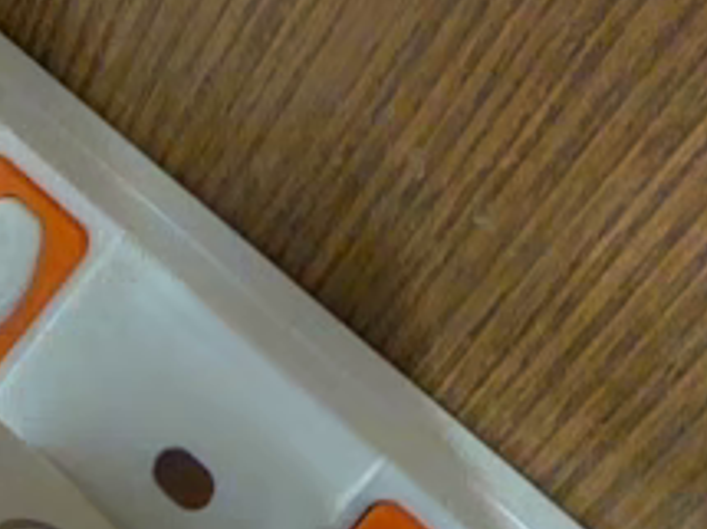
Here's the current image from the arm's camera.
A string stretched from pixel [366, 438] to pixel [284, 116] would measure 0.04 m.
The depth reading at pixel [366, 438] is 0.11 m.
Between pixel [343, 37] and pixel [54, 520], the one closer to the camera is pixel [54, 520].
